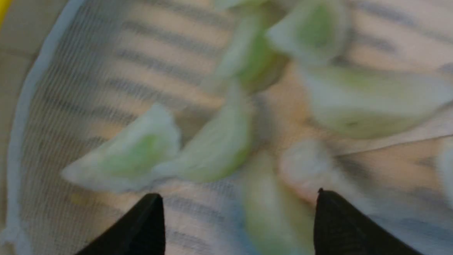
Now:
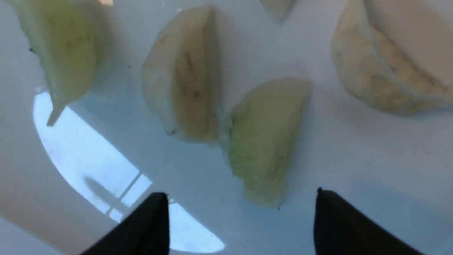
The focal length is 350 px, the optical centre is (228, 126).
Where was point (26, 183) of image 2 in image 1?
out of view
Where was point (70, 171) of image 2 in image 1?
out of view
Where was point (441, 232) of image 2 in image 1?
out of view
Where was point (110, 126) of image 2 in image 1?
out of view
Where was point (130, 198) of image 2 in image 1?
out of view
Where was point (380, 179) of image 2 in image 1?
out of view
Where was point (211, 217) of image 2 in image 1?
out of view
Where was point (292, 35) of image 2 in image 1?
out of view
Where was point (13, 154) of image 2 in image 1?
out of view
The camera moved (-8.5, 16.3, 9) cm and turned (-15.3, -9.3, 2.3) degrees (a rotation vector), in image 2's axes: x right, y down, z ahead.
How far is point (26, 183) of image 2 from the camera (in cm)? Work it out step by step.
Same point in image 1: out of view, so can't triangulate
Depth by eye ≈ 18.1 cm
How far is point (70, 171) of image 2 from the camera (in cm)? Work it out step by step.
Same point in image 1: out of view, so can't triangulate
Depth by eye ≈ 17.5 cm
